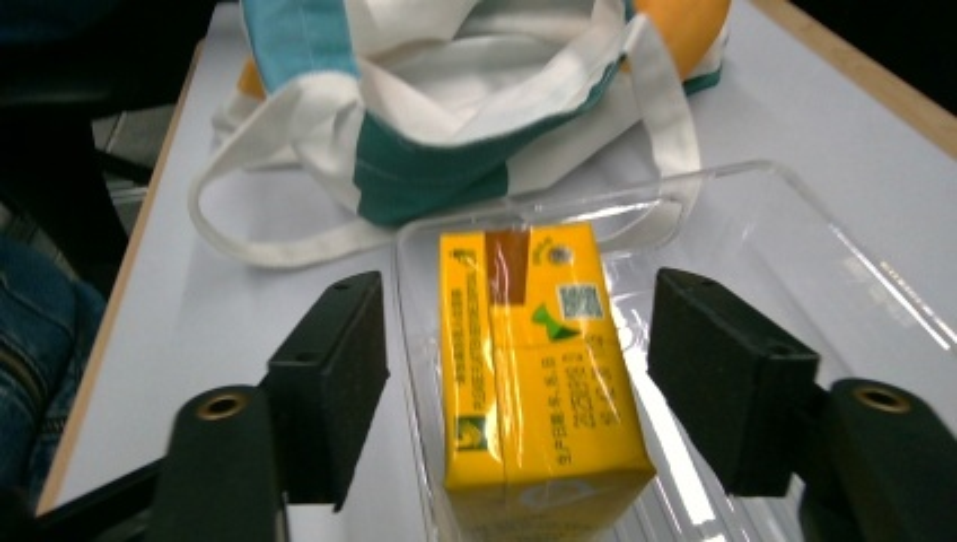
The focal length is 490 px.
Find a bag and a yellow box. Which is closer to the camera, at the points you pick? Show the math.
Bag: at (520, 66), depth ≈ 38.7 cm
Yellow box: at (549, 468), depth ≈ 9.1 cm
Compare the depths: 9.1 < 38.7
Closer: yellow box
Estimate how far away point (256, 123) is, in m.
0.226
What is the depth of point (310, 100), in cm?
22.5
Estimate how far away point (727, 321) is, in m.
0.078
